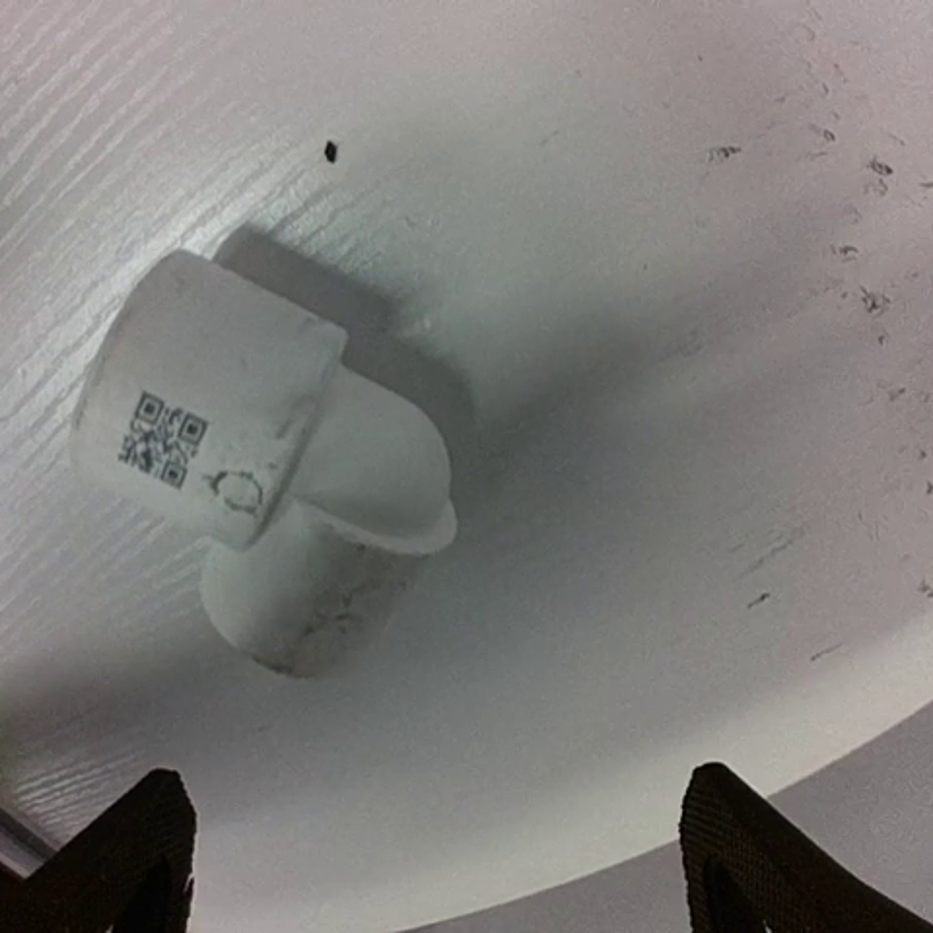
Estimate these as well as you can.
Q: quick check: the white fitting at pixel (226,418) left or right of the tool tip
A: left
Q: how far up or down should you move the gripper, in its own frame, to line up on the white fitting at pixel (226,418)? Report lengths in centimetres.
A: up: 5.6
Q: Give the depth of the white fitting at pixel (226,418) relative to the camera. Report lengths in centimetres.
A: 8.4
